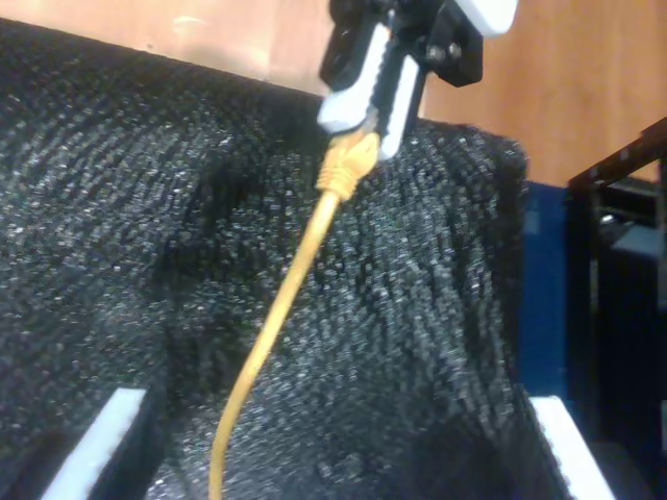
Depth to pixel (379, 478), please. Use millimetres. Answer in JSON.
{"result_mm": 512}

camera to pixel (646, 294) longer than camera to pixel (486, 452)? Answer in JSON.
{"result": true}

What's the 3D distance pixel (646, 294) to pixel (618, 416) in millimetres? Answer in JSON.
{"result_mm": 132}

What depth does the camera see pixel (60, 174) at in millimetres? Answer in JSON.
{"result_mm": 481}

If I'm looking through this camera, how far away is pixel (79, 211) in millimetres? Answer in JSON.
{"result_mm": 480}

If I'm looking through this camera, how far away is pixel (618, 416) in millimetres? Answer in JSON.
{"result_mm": 607}

What depth does the camera see pixel (603, 36) at in millimetres? Answer in JSON.
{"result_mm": 1641}

Tell me the distance between pixel (79, 211) and pixel (379, 478). Use millimetres. Answer in JSON.
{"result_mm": 313}

